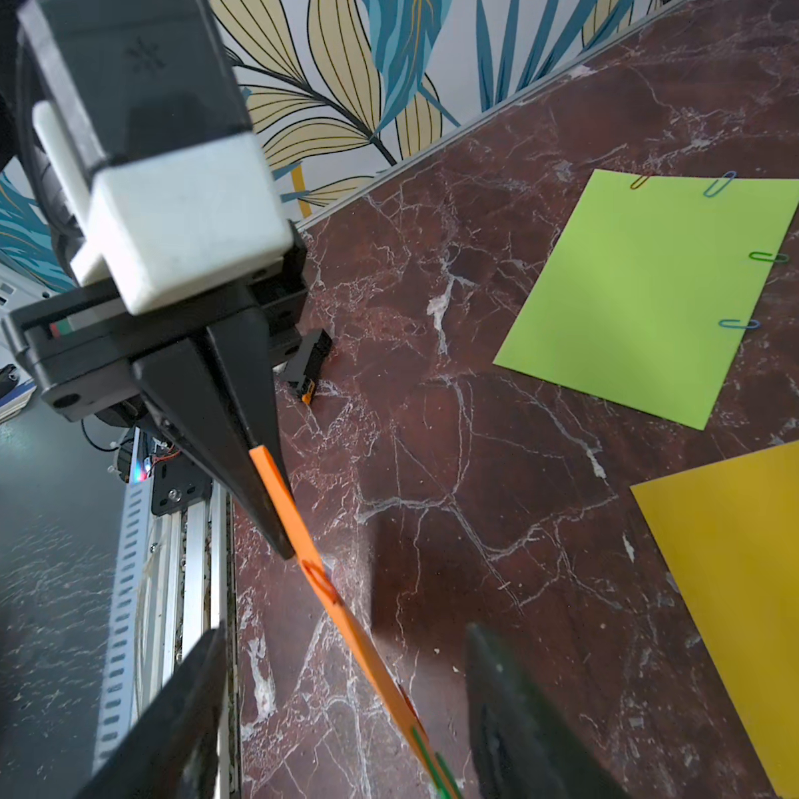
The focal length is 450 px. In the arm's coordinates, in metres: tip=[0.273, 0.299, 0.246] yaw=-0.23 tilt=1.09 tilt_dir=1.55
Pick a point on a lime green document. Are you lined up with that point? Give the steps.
Lime green document: pixel (648, 291)
Going straight down, the gripper lands at: (488, 693)
Error right in the image ~ 0.166 m
Error up in the image ~ 0.247 m
Image right, in the arm's axes = (cos(yaw), sin(yaw)) = (cos(-0.23), sin(-0.23)) = (0.974, -0.228)
Image up, in the arm's axes = (-sin(yaw), cos(yaw)) = (0.228, 0.974)
Move = error right * image right + error up * image up = 0.166 * (0.974, -0.228) + 0.247 * (0.228, 0.974) = (0.218, 0.203) m
New position = tip + move = (0.273, 0.299) + (0.218, 0.203) = (0.491, 0.502) m
Distance to move = sqrt(0.218**2 + 0.203**2) = 0.298 m
Lined up (within 0.02 m)? 0.298 >= 0.02, so no
